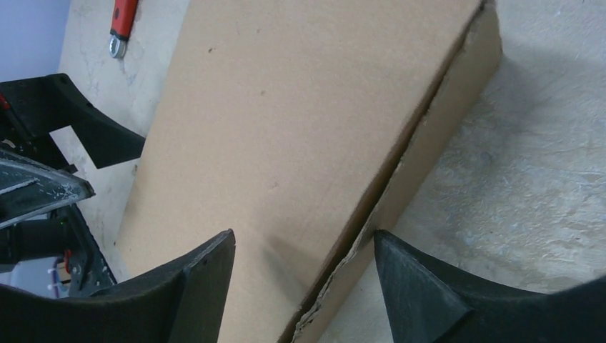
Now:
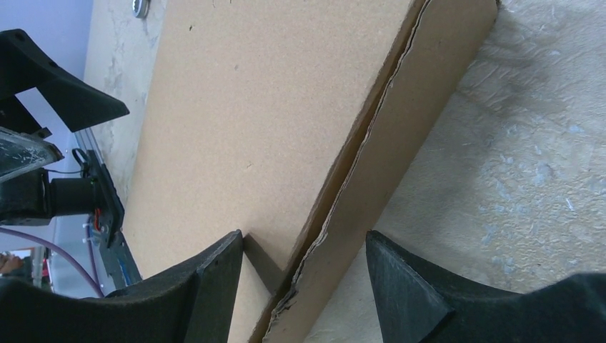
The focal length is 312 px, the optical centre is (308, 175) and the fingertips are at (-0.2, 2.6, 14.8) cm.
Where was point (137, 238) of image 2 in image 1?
[135, 253]
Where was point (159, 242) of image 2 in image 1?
[164, 257]
